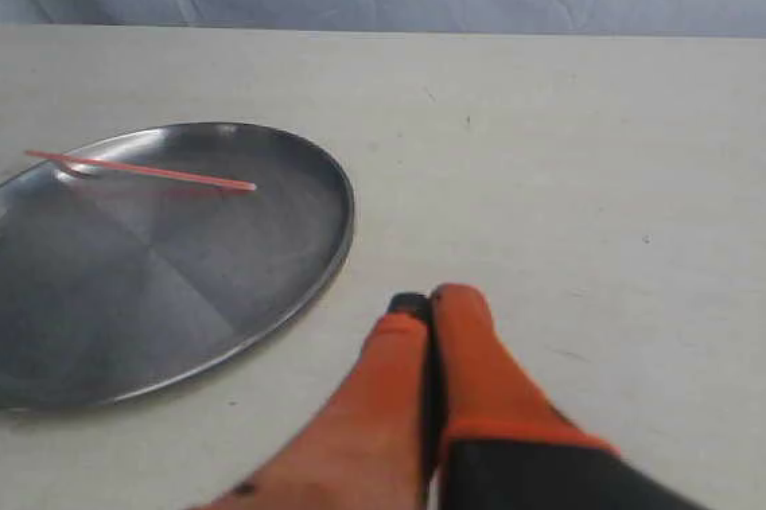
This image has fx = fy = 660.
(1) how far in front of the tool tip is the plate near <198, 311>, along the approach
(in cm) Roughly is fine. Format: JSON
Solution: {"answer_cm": 21}
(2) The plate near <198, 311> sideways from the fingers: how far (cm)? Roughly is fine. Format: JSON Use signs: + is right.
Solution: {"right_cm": -12}
